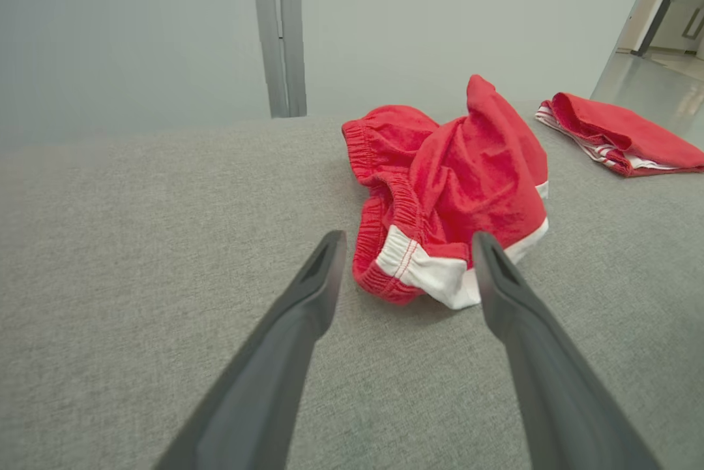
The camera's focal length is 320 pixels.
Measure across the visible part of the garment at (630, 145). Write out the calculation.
Physical size ≈ 19.5 cm
Edge pixels: (547, 100), (680, 172)
Apparent size = sqrt((680 - 547)^2 + (172 - 100)^2) = 151 px
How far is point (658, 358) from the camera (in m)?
0.201
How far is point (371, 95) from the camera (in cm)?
73.7
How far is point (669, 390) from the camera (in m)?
0.188
